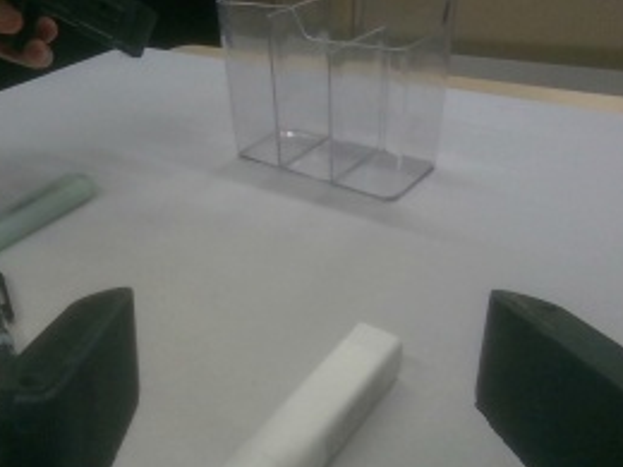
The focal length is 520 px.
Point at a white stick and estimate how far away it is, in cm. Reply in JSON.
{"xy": [305, 434], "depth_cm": 16.1}
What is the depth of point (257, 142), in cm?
35.2
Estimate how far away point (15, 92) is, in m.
0.540
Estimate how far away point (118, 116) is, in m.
0.459
